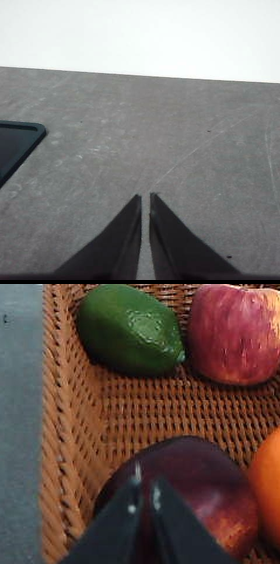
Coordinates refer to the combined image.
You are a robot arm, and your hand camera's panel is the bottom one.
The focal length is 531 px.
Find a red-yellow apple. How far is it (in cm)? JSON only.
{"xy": [238, 332], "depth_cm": 34.1}
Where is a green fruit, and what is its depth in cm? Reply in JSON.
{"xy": [130, 329], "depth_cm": 34.9}
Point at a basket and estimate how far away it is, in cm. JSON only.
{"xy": [63, 439], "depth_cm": 22.7}
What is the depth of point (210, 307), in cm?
35.0
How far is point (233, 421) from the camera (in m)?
0.35
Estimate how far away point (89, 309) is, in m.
0.36
